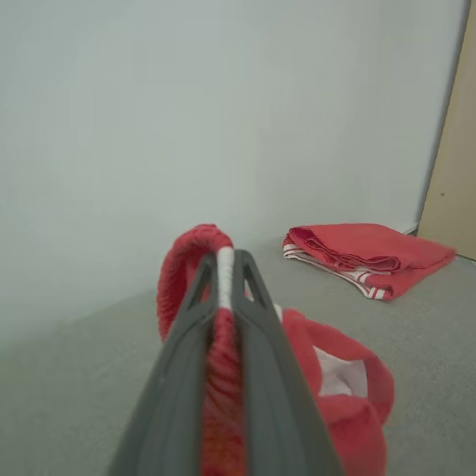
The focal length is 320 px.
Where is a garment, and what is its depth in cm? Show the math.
Pixel: (380, 258)
Opposite edges: (288, 233), (424, 277)
Size in the image = sqrt((424 - 288)^2 + (277 - 233)^2) = 143 px
Real size: about 19.7 cm
Distance = focal length * real size / size in the image = 320 * 19.7 / 143 = 44.1 cm
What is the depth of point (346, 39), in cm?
71.6
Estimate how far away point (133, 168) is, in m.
0.53
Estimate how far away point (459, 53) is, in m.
0.96
